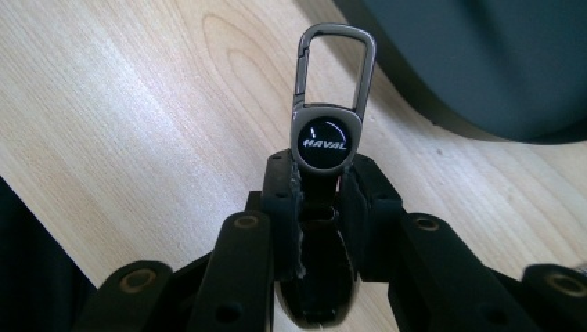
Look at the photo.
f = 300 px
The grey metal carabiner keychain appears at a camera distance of 8.4 cm.
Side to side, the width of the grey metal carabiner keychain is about 2.0 cm.
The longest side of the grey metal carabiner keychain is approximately 4.1 cm.
